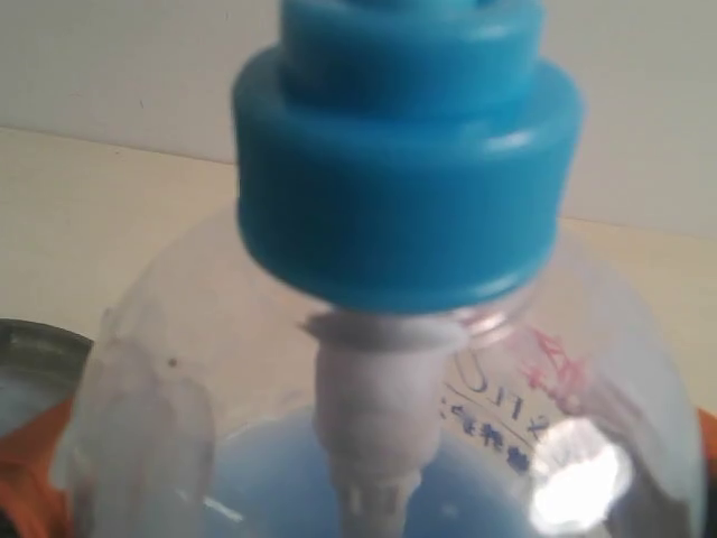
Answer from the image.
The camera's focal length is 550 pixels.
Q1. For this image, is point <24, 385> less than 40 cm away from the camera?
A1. Yes

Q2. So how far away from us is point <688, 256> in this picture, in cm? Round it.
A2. 38 cm

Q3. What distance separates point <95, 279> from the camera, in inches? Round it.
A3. 14 in

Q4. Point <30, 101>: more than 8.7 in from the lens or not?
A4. Yes

